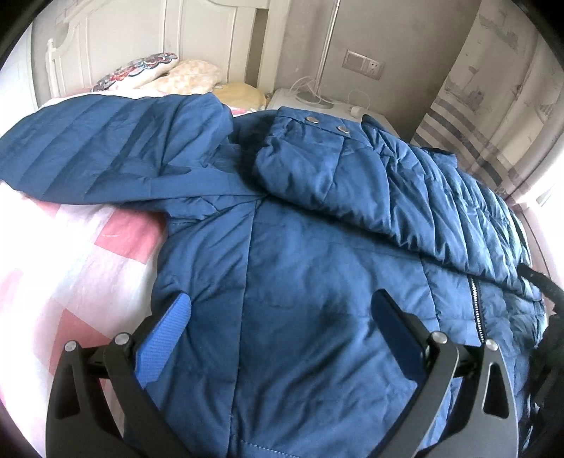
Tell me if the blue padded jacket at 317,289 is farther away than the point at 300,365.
Yes

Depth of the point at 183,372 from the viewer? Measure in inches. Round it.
~3 in

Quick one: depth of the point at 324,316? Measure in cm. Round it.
~12 cm

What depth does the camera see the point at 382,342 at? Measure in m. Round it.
~0.11 m

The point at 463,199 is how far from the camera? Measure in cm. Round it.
~18 cm

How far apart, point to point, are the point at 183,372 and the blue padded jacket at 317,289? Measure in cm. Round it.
~9 cm

